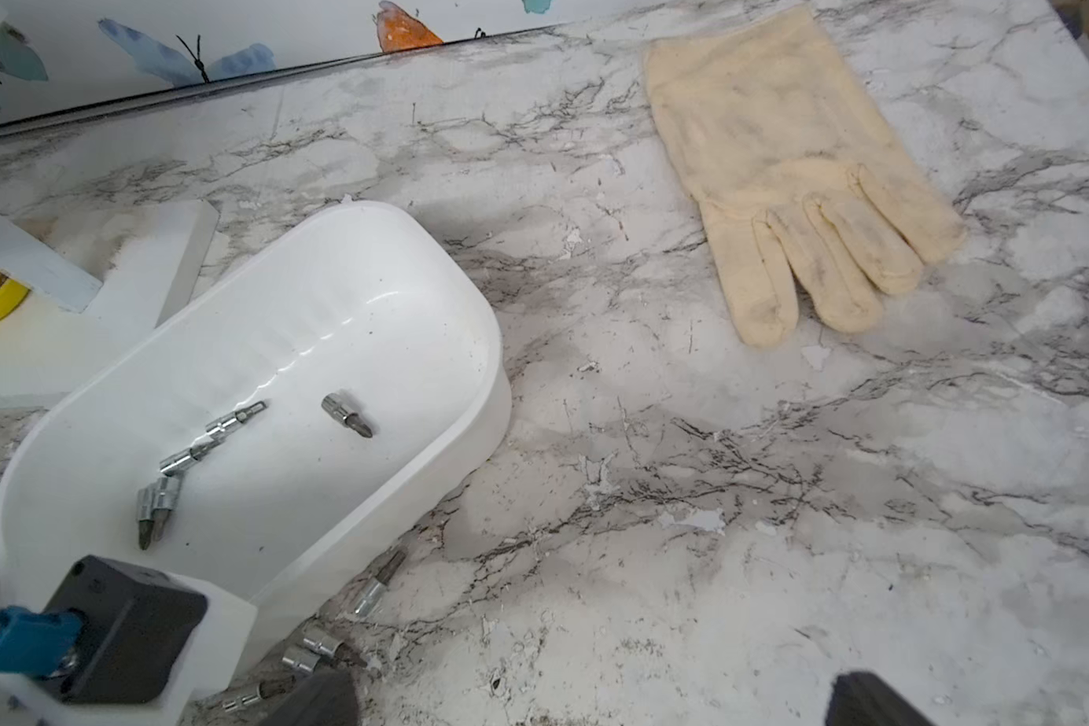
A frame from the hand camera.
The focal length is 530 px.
Point to the cream glove, then give the depth in cm. x=784, y=167, 33 cm
